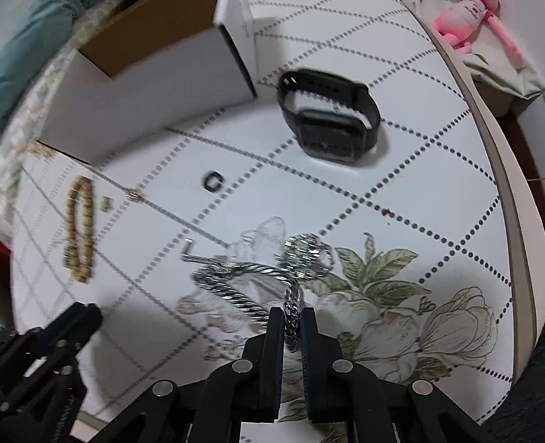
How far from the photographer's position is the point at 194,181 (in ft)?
0.55

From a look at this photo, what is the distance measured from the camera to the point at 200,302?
149 mm

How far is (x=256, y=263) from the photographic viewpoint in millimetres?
146

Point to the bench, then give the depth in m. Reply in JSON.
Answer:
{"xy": [419, 182], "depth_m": 0.132}

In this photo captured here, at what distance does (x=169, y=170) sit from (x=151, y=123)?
4.3cm

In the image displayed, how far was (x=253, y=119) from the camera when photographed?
0.17m

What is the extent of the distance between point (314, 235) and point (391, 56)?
151 mm

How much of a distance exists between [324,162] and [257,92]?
75mm

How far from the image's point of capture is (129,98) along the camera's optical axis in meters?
0.14

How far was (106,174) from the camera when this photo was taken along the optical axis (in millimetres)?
193

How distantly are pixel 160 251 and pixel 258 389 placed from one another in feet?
0.41

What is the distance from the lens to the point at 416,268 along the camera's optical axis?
124 millimetres

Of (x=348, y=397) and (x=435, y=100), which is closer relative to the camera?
(x=348, y=397)

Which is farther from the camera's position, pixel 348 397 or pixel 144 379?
pixel 144 379

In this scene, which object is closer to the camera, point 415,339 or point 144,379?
point 415,339

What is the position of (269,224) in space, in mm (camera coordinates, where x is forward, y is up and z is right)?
(148, -1, -2)

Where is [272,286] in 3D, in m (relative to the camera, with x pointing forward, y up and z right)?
(0.141, -0.036, 0.000)

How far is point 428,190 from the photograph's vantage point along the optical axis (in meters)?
0.13

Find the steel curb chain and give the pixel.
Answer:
(231, 289)
